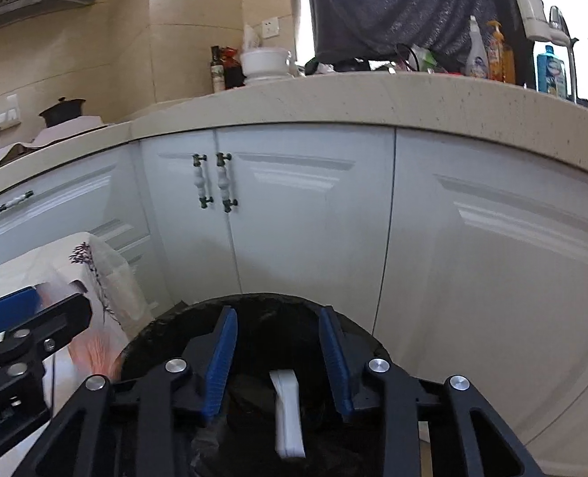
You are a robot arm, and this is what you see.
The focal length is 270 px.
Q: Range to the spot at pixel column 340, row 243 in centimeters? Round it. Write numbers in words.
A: forty-two centimetres
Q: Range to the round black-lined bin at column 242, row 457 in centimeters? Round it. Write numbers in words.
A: twenty-four centimetres
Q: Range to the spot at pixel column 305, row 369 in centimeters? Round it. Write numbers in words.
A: thirty-one centimetres
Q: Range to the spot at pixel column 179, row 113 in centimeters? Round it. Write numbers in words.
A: forty-nine centimetres
